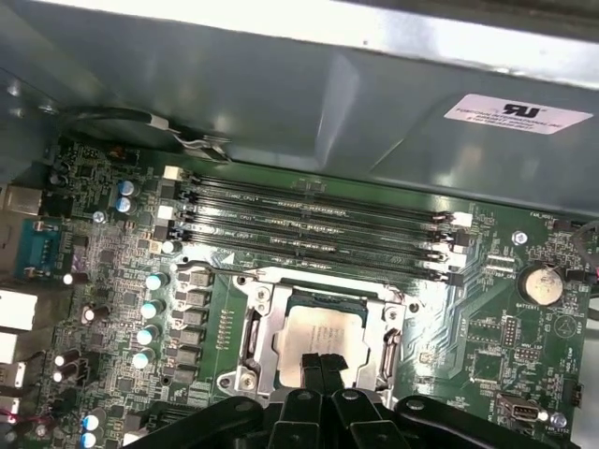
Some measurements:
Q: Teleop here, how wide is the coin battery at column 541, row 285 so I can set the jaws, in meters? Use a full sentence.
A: The width of the coin battery at column 541, row 285 is 0.024 meters.
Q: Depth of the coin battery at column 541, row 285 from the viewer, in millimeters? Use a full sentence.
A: The distance between the lens and the coin battery at column 541, row 285 is 195 millimeters.
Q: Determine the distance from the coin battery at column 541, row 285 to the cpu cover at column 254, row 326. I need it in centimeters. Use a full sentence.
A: distance from the coin battery at column 541, row 285 to the cpu cover at column 254, row 326 is roughly 15.4 centimeters
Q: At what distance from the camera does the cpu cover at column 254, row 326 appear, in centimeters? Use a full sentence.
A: The cpu cover at column 254, row 326 lies at roughly 19.5 centimeters from the camera.
